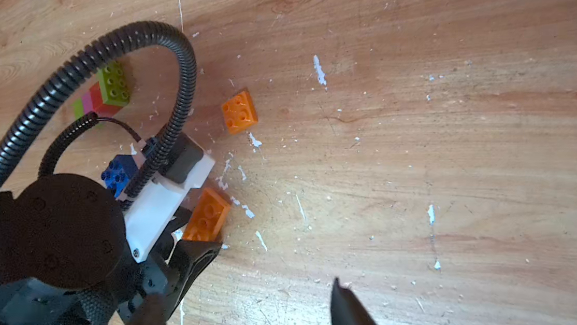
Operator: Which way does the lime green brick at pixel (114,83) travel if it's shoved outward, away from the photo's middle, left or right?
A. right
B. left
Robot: B
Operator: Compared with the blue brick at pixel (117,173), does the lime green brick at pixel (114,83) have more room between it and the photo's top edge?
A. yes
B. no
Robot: B
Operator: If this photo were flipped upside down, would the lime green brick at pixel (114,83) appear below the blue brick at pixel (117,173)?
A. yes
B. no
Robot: A
